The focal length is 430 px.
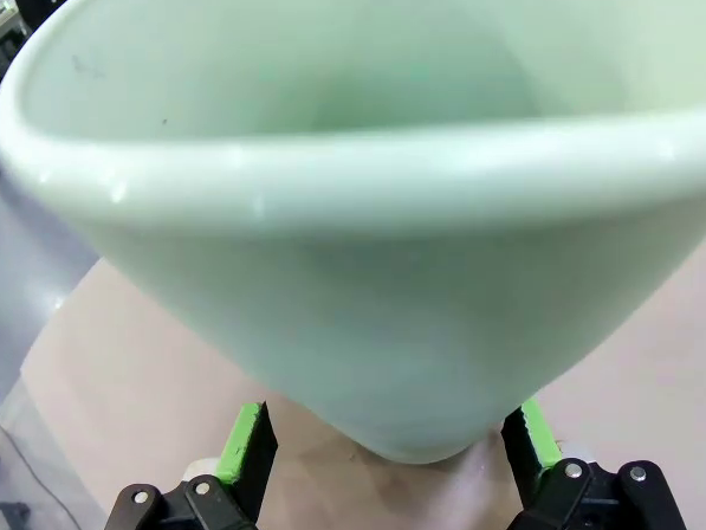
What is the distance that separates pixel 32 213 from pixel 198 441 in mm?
2117

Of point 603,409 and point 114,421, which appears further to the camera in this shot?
point 114,421

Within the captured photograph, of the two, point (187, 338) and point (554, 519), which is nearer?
point (554, 519)

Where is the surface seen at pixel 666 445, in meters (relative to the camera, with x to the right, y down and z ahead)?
(0.128, 0.072, 0.130)

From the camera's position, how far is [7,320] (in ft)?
4.387

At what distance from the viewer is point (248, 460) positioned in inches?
4.37

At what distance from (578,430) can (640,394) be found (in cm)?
3.3

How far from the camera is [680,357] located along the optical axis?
0.485 ft

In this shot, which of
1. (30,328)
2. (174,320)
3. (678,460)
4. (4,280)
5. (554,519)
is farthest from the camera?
(4,280)

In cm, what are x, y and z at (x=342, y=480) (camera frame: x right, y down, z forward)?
(-0.4, 8.0, 14.6)

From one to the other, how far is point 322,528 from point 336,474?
0.021 metres

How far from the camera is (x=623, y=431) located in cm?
13.8

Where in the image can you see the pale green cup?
(366, 224)

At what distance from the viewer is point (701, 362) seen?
0.144 metres

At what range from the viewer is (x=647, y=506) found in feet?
0.234

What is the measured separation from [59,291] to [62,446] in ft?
5.051

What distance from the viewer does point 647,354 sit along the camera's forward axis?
0.152 metres

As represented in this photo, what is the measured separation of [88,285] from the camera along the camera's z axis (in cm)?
21.7
